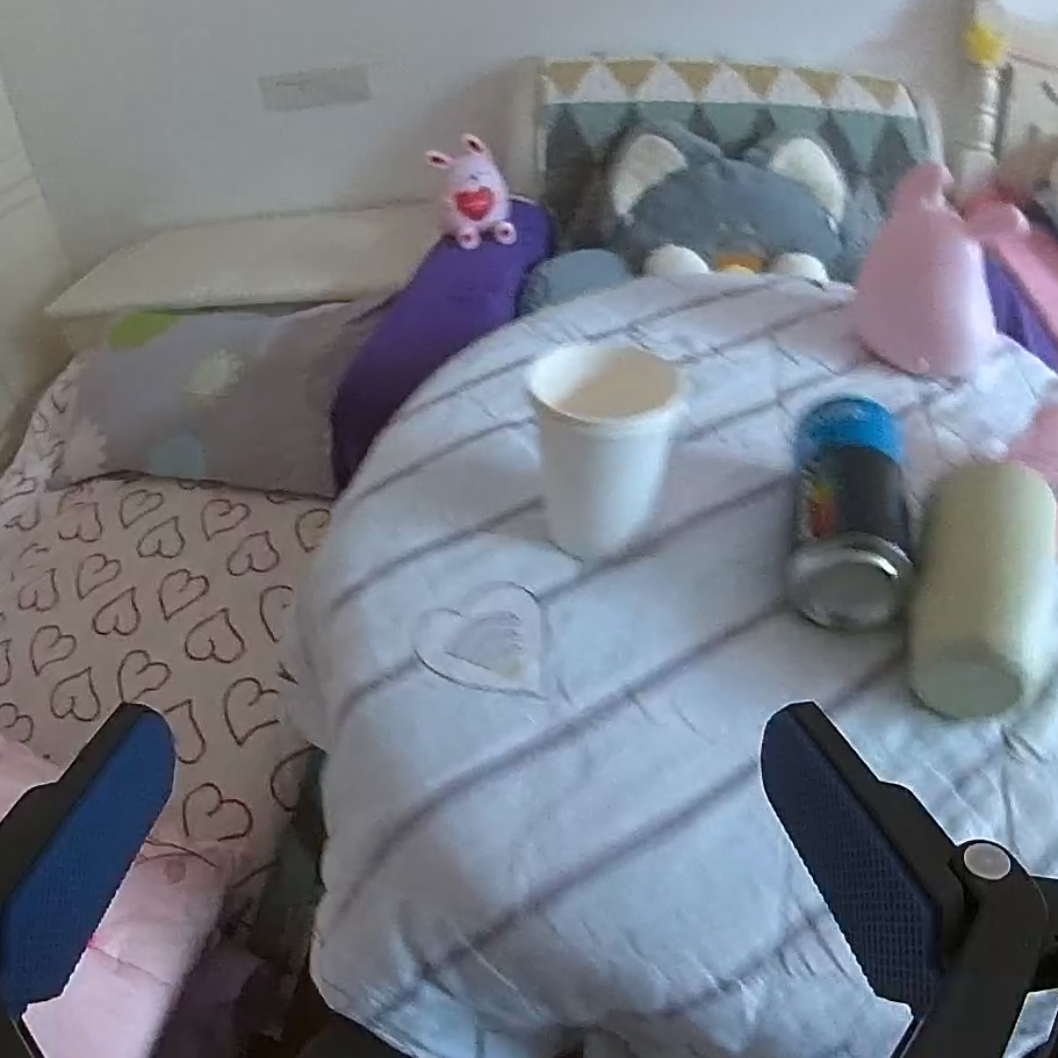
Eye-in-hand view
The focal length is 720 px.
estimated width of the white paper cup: 6.0 centimeters
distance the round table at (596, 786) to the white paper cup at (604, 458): 14.0 centimeters
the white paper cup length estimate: 10.1 centimeters
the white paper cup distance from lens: 31.0 centimeters
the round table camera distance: 27.0 centimeters
